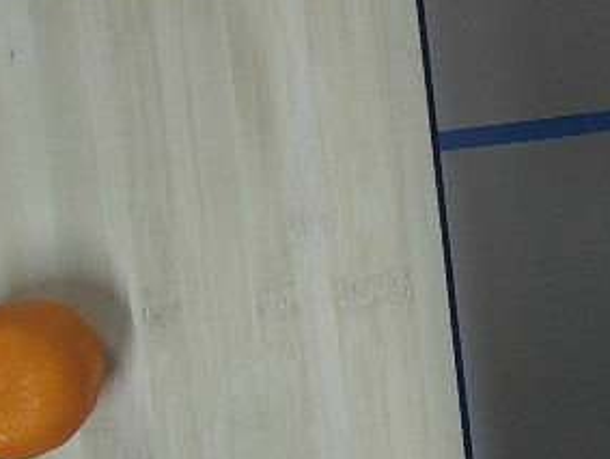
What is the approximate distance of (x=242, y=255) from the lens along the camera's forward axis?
0.502 meters

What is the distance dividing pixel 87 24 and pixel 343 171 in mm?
146

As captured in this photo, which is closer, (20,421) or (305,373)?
(20,421)

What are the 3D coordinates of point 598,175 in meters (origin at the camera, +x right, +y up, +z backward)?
(0.145, 0.027, -0.486)

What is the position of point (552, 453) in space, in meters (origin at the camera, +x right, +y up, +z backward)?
(0.125, -0.113, -0.504)

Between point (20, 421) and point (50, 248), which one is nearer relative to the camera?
point (20, 421)

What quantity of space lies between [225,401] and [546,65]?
9.14 inches

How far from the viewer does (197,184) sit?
1.641 ft

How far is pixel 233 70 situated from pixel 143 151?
6.1cm

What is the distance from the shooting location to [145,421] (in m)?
0.517

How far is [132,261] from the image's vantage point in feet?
1.667

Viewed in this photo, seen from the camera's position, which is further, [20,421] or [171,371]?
[171,371]

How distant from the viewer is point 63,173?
0.507 m

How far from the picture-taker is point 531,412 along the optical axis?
0.503 metres

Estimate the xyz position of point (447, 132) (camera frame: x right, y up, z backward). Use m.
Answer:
(0.070, 0.048, -0.491)

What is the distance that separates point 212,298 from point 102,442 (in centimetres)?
9.5

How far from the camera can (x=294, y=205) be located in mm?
496

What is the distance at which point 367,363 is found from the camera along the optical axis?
502mm

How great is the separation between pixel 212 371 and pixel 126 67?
0.518ft

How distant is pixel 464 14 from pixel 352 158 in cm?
9.0

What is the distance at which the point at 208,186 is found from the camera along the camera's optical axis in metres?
0.500
